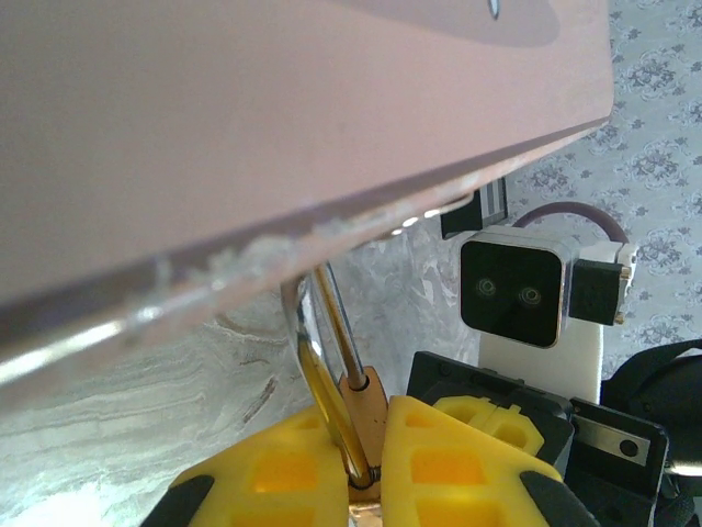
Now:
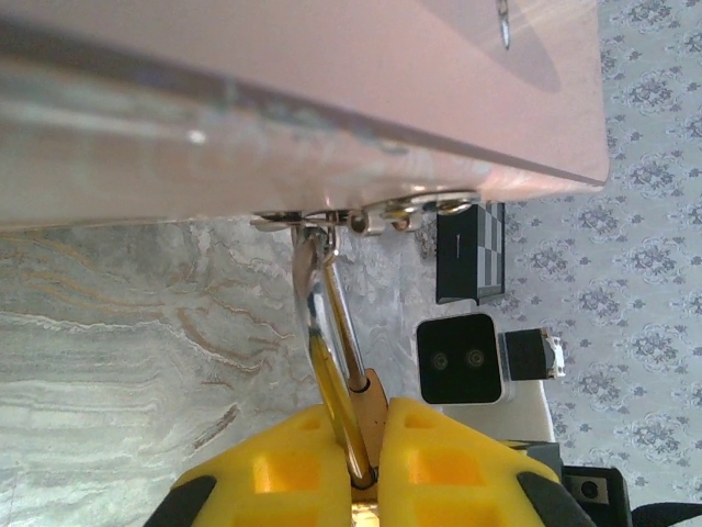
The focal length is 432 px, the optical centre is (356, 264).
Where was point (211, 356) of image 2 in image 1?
[244, 337]
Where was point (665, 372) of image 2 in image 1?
[669, 275]
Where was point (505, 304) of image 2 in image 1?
[509, 227]
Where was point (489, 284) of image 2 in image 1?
[493, 213]
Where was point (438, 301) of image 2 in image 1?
[444, 236]
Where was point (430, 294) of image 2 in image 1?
[436, 231]
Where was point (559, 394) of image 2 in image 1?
hidden
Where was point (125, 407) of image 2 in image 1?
[178, 401]
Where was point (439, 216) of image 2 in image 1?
hidden
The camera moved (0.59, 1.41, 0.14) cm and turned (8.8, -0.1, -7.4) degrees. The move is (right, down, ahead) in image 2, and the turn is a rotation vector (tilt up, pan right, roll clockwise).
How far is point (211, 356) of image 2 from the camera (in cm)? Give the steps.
Same point in image 1: (244, 337)
Lens distortion: small
With the camera's turn undone = (244, 337) rotated by (-8.8, 0.1, 7.4) degrees = (228, 392)
Shift in y = 392 - 356 = 36 px
Pixels from centre = 392 - 264 = 128 px
Depth = (focal length × move down - pixels from centre × move ahead) / shift = (432 × 1.41 - 128 × 0.14) / 36 = (609.12 - 17.92) / 36 = 591.2 / 36 = 16.4 cm
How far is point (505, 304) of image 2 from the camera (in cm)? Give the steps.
Same point in image 1: (509, 227)
Lens distortion: small
With the camera's turn undone = (509, 227) rotated by (-8.8, 0.1, 7.4) degrees = (509, 313)
Shift in y = 313 - 304 = 9 px, too small to triangulate
Estimated depth ≈ 65.0 cm
